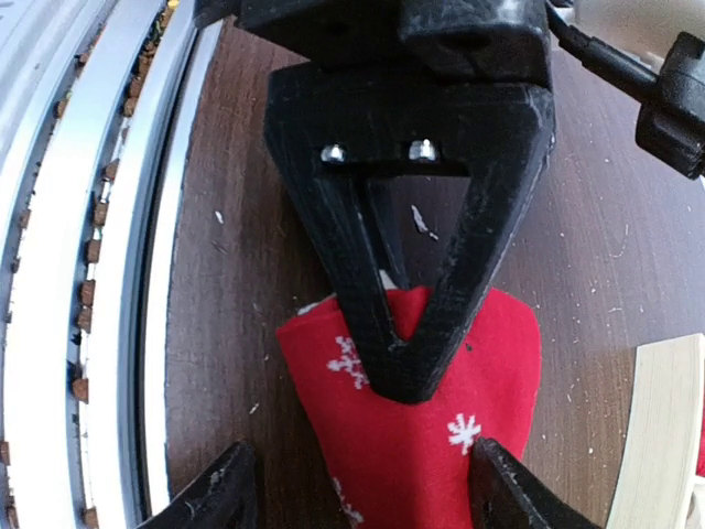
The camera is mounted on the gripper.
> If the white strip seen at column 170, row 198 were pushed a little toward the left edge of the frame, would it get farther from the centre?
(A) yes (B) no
A
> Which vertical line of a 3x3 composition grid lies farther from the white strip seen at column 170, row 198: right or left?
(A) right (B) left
A
